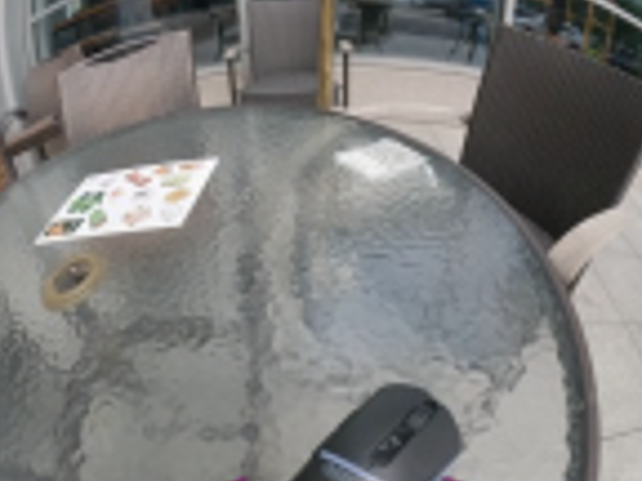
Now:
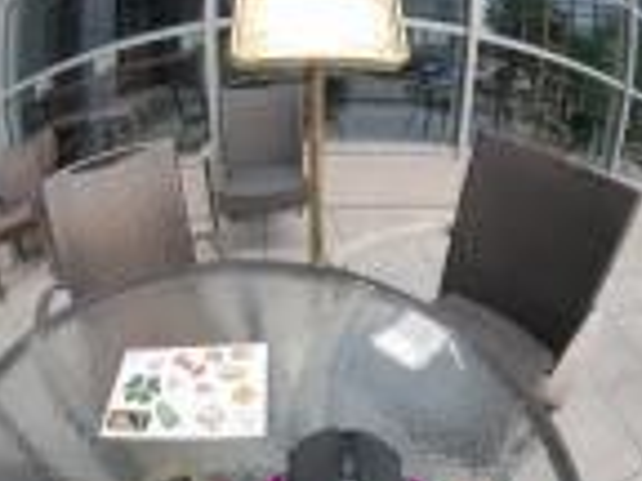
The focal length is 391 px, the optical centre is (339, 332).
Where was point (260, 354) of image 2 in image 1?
[209, 166]
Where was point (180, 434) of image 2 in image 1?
[101, 231]
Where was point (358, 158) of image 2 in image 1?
[392, 72]
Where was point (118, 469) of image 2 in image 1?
[35, 268]
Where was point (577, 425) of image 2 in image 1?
[596, 357]
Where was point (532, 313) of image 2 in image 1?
[552, 211]
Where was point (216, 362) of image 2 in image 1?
[162, 175]
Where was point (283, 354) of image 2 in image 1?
[232, 165]
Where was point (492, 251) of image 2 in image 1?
[511, 141]
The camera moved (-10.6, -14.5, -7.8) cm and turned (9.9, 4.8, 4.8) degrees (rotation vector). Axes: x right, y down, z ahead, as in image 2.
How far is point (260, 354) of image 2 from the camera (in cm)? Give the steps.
Same point in image 1: (209, 166)
Lens distortion: too large to triangulate
Depth ≈ 53.1 cm
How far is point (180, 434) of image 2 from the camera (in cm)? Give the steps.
Same point in image 1: (101, 231)
Lens distortion: too large to triangulate
Depth ≈ 42.3 cm
